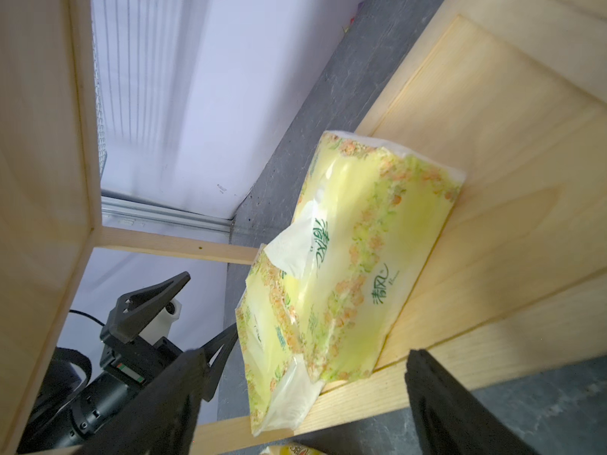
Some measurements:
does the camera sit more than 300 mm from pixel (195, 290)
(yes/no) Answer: yes
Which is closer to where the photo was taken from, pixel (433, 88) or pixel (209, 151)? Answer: pixel (433, 88)
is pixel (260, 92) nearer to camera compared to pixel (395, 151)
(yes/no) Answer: no
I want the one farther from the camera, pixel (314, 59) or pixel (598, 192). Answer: pixel (314, 59)
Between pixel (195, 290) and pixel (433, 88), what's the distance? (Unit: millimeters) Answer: 613
